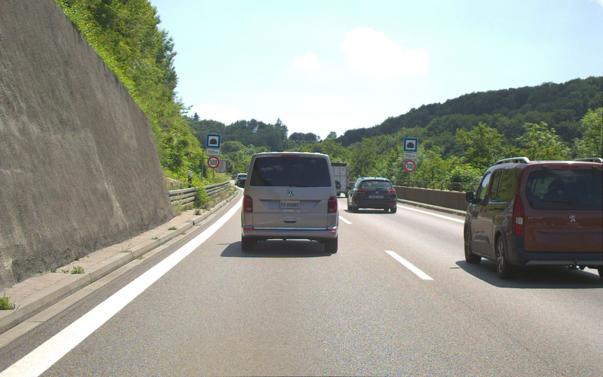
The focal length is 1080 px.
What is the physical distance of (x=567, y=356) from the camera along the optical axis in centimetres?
930

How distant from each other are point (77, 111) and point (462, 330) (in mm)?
10684

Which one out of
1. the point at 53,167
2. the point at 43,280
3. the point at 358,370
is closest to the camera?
the point at 358,370

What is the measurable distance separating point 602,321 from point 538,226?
3499mm

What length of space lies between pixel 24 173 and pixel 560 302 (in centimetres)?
717

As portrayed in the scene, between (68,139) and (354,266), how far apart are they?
17.1 ft

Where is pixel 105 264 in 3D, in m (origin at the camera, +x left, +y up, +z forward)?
(2.91, -1.19, 16.18)

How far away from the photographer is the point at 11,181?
44.8ft

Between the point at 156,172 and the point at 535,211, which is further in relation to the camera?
the point at 156,172

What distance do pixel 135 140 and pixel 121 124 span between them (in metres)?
1.75

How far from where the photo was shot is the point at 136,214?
23.0m

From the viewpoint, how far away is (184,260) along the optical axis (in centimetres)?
1845

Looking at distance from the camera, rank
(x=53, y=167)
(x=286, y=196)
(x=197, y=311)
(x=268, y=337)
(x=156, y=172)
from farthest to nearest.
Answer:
(x=156, y=172)
(x=286, y=196)
(x=53, y=167)
(x=197, y=311)
(x=268, y=337)

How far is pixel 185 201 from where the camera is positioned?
34.6 m

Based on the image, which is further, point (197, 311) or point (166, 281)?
point (166, 281)

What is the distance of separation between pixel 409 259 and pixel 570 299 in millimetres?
6152

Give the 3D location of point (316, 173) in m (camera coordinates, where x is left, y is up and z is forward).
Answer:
(-0.31, 0.21, 19.45)

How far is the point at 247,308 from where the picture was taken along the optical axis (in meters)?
12.2

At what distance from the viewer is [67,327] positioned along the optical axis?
1043 cm

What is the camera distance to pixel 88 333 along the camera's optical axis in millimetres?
10046

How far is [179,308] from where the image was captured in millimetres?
11946

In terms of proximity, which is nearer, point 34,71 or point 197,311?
point 197,311

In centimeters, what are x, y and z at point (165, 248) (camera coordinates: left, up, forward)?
(263, -124, 2100)
